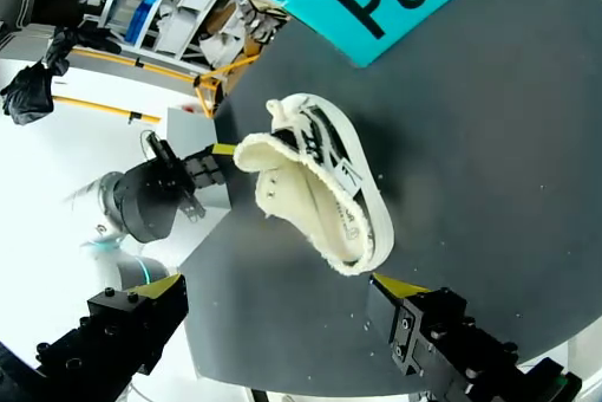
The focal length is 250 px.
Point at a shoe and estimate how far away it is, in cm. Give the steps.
Position in the image: (319, 198)
Edges: (266, 216), (366, 160)
Size in pixels = √((366 − 266)² + (216 − 160)²) = 115 px
Physical size ≈ 12.6 cm
Distance from the camera = focal length × physical size / size in pixels = 250 × 12.6 / 115 = 27.4 cm
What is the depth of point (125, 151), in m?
1.659
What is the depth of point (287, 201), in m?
0.270
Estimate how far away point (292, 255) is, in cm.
36.7
